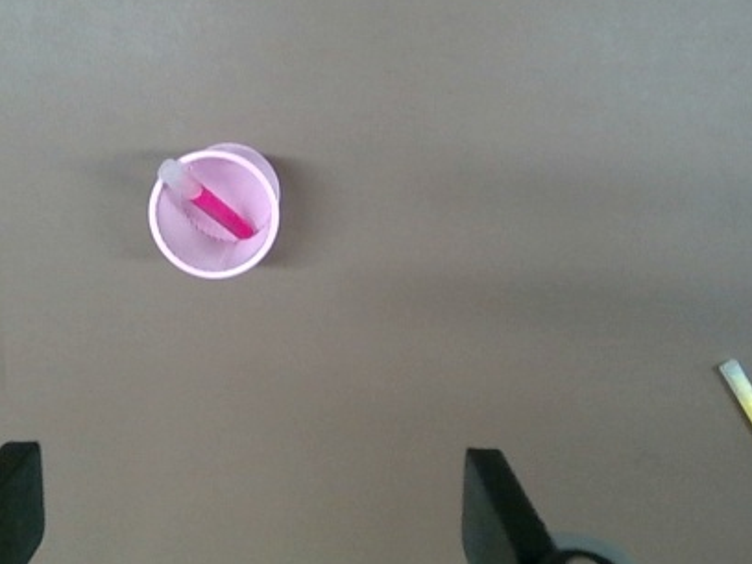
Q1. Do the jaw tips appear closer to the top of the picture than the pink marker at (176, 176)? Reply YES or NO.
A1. NO

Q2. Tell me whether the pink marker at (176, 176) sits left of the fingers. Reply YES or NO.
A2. YES

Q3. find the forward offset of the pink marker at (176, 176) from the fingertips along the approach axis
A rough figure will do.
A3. 32 centimetres

